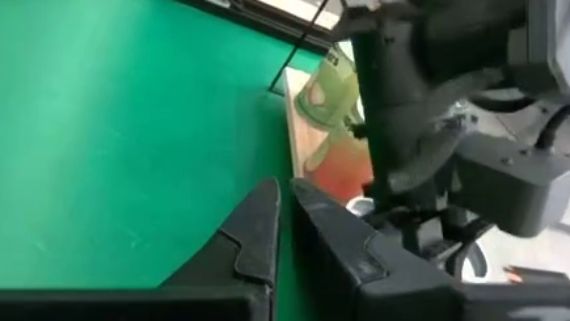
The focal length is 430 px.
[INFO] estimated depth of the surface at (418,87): 25.2 centimetres
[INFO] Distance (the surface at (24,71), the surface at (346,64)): 33.8 centimetres
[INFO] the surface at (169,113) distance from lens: 47.6 centimetres
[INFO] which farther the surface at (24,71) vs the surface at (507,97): The surface at (24,71)
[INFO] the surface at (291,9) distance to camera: 77.3 centimetres
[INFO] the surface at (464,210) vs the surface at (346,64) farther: The surface at (346,64)
